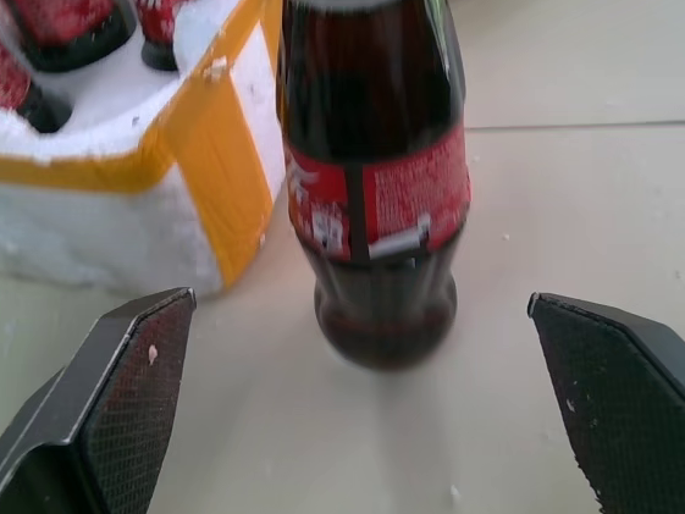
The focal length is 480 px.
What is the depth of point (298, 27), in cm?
9.8
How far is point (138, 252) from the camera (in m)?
0.20
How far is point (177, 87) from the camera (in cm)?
16.7
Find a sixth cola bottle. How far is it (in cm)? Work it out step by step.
Pixel: (396, 206)
Opposite edges: (287, 180), (467, 170)
Size in pixels = √((467 - 287)² + (180 - 170)²) = 180 px
Physical size ≈ 4.8 cm
Distance = focal length × physical size / size in pixels = 480 × 4.8 / 180 = 12.8 cm
